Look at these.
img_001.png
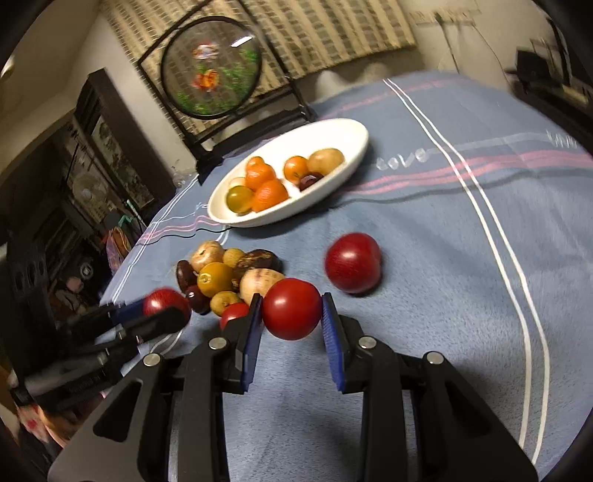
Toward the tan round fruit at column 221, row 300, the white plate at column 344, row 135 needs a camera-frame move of 139 millimeters left, 212 millimeters down and 126 millimeters back.
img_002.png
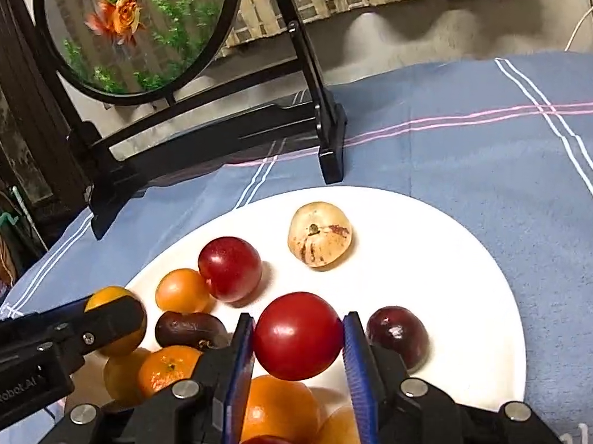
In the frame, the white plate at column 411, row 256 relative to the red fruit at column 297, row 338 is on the right.
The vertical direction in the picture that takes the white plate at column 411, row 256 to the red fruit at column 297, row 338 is down.
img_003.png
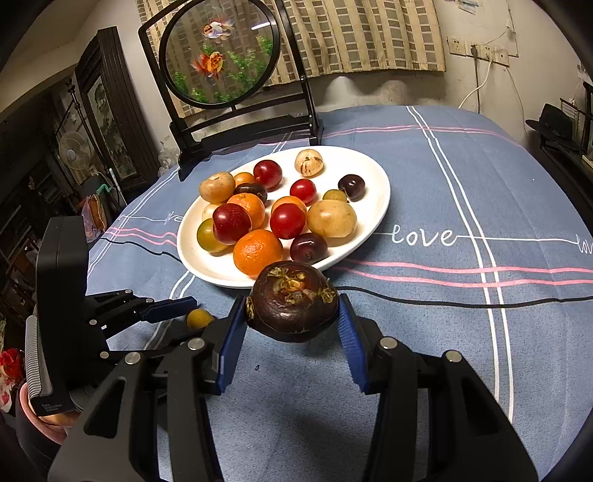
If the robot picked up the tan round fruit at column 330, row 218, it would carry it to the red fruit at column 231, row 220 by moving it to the left in the frame.
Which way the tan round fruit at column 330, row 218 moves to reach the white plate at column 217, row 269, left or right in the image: left.
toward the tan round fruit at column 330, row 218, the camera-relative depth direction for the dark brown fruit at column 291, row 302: farther
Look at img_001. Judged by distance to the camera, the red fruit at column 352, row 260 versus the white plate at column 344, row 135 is closer.
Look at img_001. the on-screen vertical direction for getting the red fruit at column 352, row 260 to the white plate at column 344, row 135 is up
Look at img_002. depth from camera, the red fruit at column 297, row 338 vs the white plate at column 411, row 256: closer
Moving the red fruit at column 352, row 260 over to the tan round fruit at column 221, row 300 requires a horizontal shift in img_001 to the left.
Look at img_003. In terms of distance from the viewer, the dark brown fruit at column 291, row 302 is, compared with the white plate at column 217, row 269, closer.
